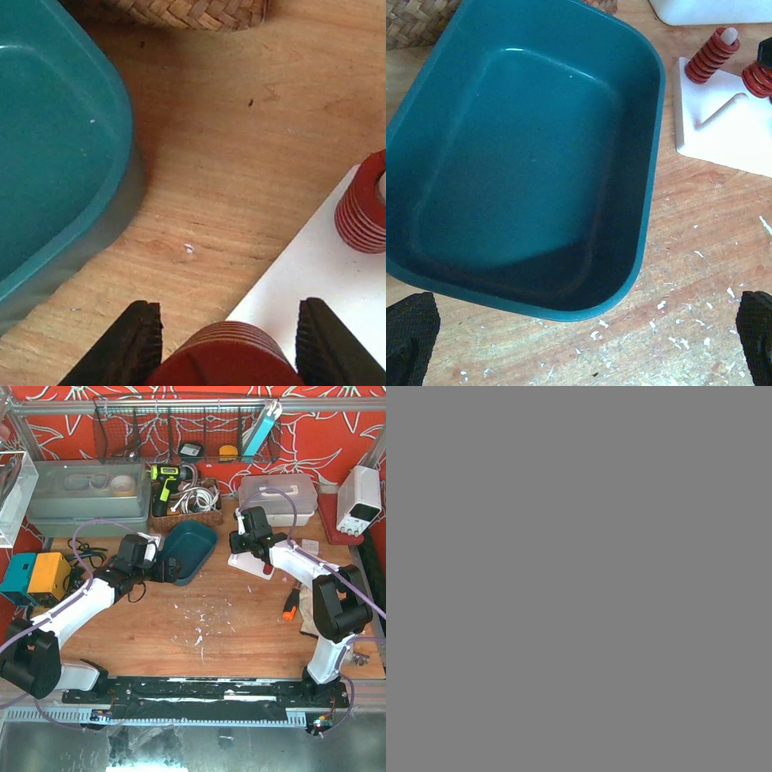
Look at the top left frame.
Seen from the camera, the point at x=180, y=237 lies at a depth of 22 centimetres.
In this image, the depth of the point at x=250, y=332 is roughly 10 centimetres.
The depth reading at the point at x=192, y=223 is 22 centimetres.
